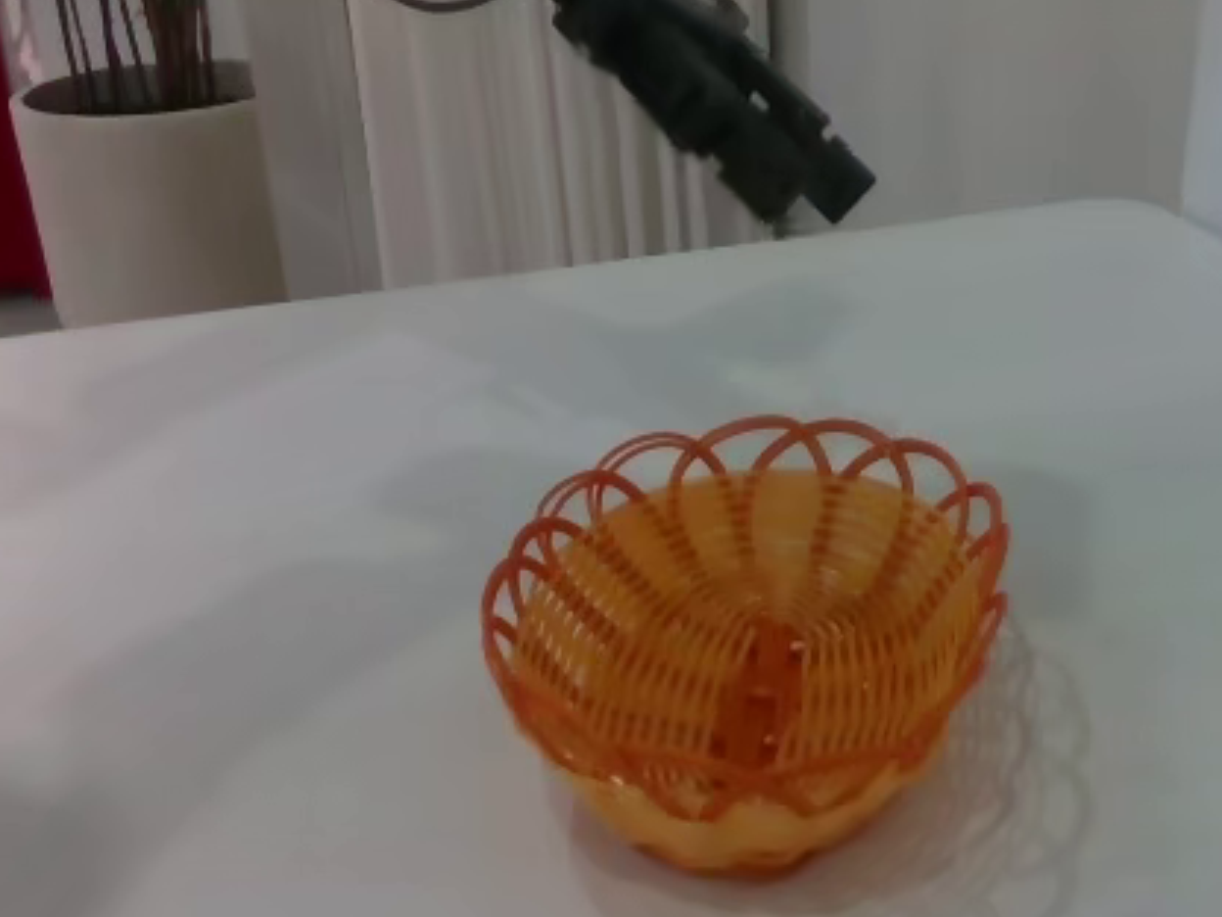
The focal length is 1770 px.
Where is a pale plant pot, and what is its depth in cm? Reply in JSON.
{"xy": [151, 204], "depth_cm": 193.9}
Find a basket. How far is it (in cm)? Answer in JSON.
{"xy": [756, 695], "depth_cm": 45.2}
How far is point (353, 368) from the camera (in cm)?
70.2
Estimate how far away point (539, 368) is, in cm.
69.6
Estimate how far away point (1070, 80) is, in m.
1.335
